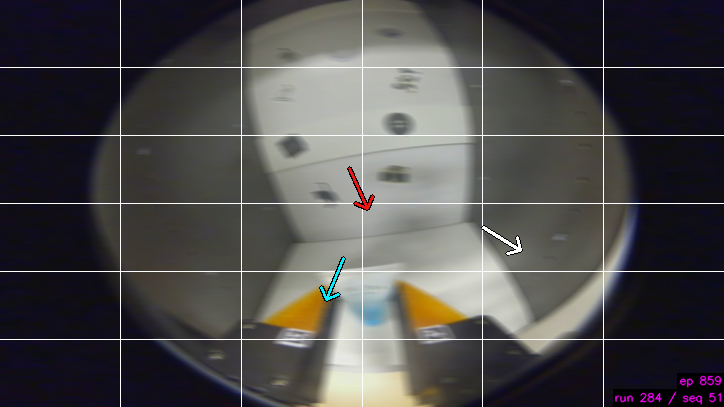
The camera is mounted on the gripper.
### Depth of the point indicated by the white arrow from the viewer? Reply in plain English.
Close to 15.6 cm.

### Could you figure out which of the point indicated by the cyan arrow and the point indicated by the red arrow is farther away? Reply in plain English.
The point indicated by the red arrow is deeper.

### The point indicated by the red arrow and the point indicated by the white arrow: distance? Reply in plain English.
Around 24.7 cm.

